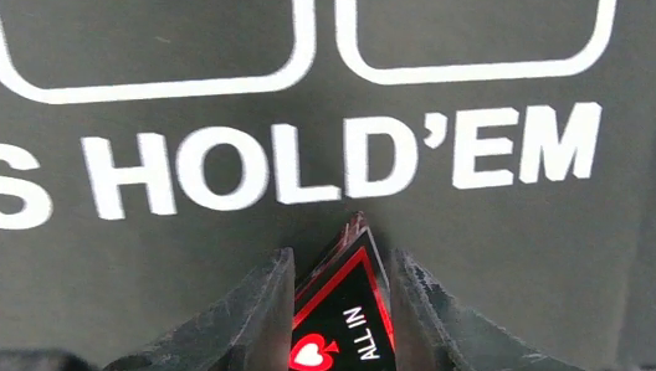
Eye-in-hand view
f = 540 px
Prompt: Which is closer to where the photo was taken from, pixel (147, 307) or pixel (142, 103)? Answer in JSON.
Response: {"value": "pixel (142, 103)"}

Prompt: Pixel (266, 111) is how far from the camera? Answer in millimetres. No need to be exact. Answer in JSON.
Response: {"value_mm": 135}

Prompt: How much distance separates the camera from pixel (239, 102)? Answer in millimetres. No need to be exact. Answer in JSON.
Response: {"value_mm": 133}

Prompt: distance from camera to pixel (111, 161)? Answer in millimetres. No need to be exact. Answer in JSON.
Response: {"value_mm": 135}

Prompt: How far do you reckon pixel (20, 197) is from pixel (266, 111)? Answer in millimetres. No need to be exact. Answer in JSON.
Response: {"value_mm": 64}

Prompt: the depth at pixel (101, 240)? Answer in millimetres. No need to be exact. Answer in JSON.
Response: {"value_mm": 142}

Prompt: From the camera, how far is pixel (20, 197)? Answer in millimetres. No need to be exact. Answer in JSON.
Response: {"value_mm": 135}

